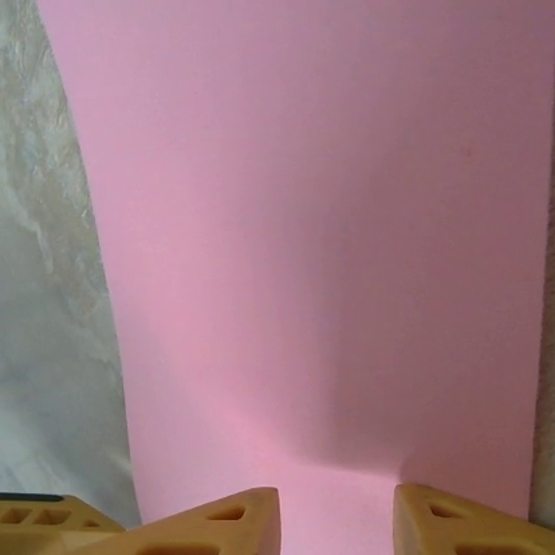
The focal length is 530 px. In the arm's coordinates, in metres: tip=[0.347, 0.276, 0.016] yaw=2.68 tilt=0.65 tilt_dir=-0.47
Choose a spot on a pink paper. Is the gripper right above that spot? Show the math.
Pink paper: at (318, 173)
Where the gripper would land: (360, 490)
Offset right in the image ≈ -0.006 m
Offset up in the image ≈ 0.057 m
Image right, in the arm's axes = (cos(yaw), sin(yaw)) = (cos(2.68), sin(2.68)) = (-0.895, 0.445)
Image up, in the arm's axes = (-sin(yaw), cos(yaw)) = (-0.445, -0.895)
Move = offset right × image right + offset up × image up = -0.006 × (-0.895, 0.445) + 0.057 × (-0.445, -0.895) = (-0.020, -0.054) m
Target = tip + move = (0.347, 0.276) + (-0.020, -0.054) = (0.327, 0.222) m
Length of the move = √((-0.020)² + (-0.054)²) = 0.058 m
Lined up (within 0.02 m)? 0.058 ≥ 0.02, so no
